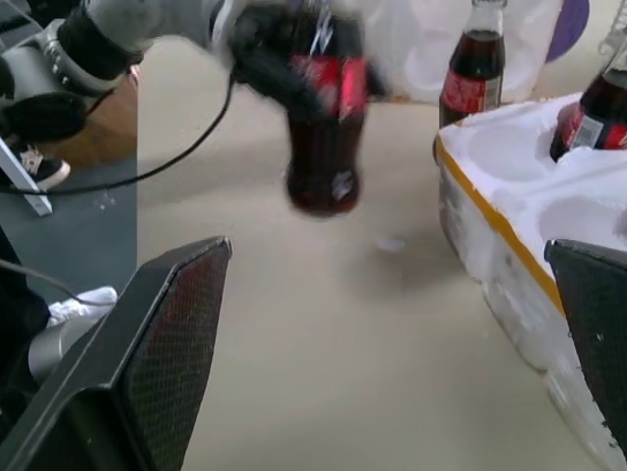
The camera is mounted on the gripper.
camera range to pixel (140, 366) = 0.06 metres
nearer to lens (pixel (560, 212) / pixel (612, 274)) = pixel (612, 274)
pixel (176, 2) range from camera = 0.32 metres
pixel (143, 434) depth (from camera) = 0.06 metres
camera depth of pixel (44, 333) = 0.45 metres
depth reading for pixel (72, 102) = 0.38 metres
